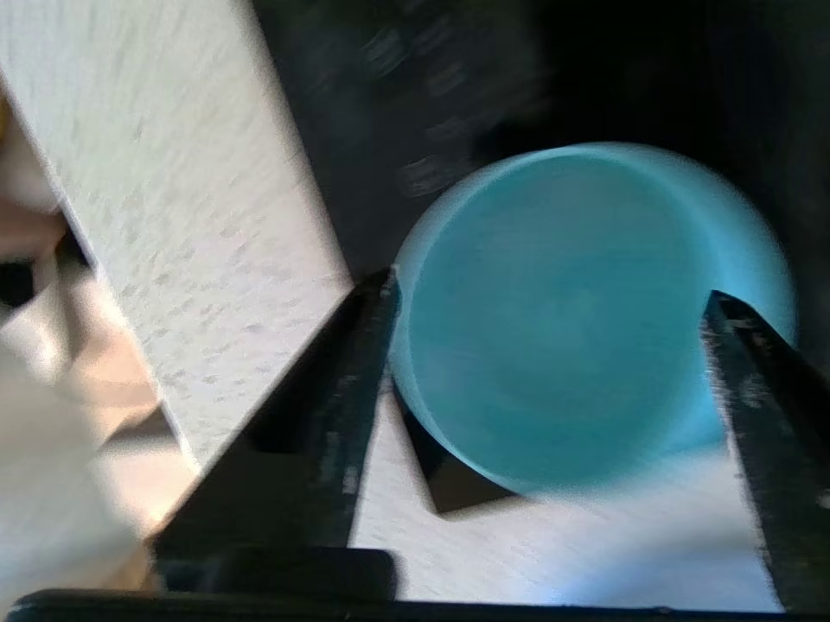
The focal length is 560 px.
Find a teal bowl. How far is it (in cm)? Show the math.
Pixel: (571, 251)
Opposite edges: (397, 383), (773, 238)
Span in pixels = sqrt((773 - 397)**2 + (383 - 238)**2) = 403 px
True span ~ 17.8 cm
Distance = focal length * true span / span in pixels = 560 * 17.8 / 403 = 24.7 cm
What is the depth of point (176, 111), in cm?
22.4
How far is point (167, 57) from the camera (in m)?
0.218
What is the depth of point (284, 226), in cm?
23.6
